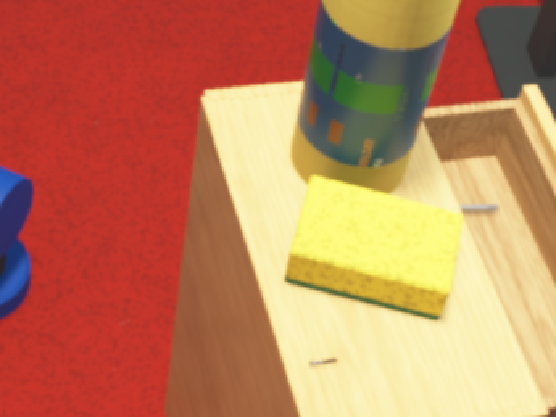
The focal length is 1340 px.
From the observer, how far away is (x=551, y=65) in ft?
5.643

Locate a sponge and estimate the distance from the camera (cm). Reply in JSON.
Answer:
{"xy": [374, 248], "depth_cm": 89.6}

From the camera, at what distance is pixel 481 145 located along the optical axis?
111.8 centimetres

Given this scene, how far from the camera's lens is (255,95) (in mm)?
1020

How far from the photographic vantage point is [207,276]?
107.7 centimetres

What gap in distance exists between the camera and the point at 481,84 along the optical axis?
5.669ft
